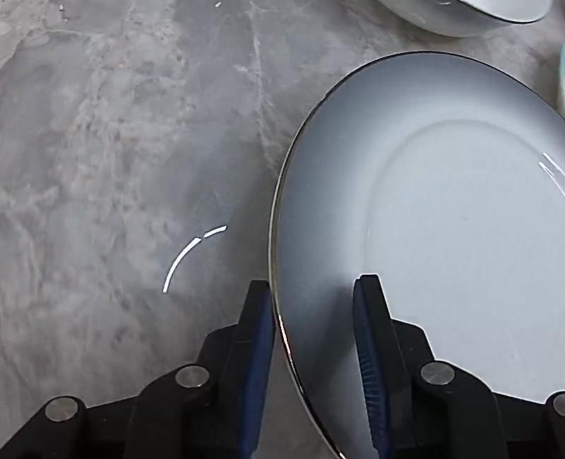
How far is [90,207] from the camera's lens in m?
0.169

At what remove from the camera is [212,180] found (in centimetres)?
18.7

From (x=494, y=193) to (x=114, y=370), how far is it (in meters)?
0.176

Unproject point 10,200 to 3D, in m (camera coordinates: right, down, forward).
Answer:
(-0.115, -0.009, 0.158)

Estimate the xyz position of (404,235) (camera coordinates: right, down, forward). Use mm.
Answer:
(44, 3, 154)

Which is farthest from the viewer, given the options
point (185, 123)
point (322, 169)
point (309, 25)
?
point (309, 25)

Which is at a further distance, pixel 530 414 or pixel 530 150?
pixel 530 150

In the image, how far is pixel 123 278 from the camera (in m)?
0.168

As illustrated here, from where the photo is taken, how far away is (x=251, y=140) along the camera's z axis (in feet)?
0.643

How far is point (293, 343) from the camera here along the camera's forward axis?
121 millimetres

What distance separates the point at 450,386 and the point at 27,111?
0.624ft

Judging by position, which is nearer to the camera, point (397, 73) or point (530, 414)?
point (530, 414)

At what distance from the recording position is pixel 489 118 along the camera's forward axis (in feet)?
0.599

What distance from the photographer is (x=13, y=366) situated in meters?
0.146

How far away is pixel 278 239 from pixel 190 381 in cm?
5.7

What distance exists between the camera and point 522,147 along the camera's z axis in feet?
0.614

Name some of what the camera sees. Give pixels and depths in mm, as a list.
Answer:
- marble table (44, 123): 168 mm
- large grey-white plate (469, 237): 165 mm

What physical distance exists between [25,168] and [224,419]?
0.474 feet
